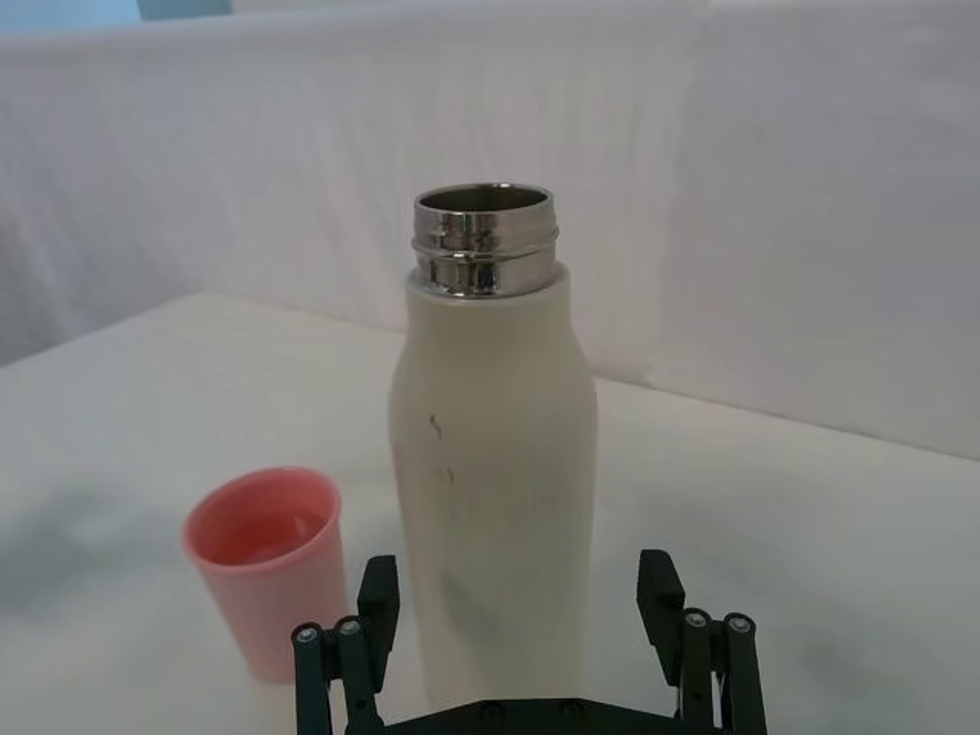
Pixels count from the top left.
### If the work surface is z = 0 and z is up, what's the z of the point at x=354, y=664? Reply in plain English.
Its height is 15.1 centimetres.

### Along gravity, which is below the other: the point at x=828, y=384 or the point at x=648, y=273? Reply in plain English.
The point at x=828, y=384 is lower.

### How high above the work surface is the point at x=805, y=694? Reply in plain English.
It's 0.0 centimetres up.

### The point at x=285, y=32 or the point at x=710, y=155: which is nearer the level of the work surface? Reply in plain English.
It's the point at x=710, y=155.

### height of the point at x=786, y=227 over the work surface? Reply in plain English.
It's 15.2 centimetres up.

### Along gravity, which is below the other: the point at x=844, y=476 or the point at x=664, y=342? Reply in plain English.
The point at x=844, y=476 is lower.

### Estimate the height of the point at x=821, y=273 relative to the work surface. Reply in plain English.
Its height is 12.2 centimetres.

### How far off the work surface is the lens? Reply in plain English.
The camera is at 26.0 centimetres.

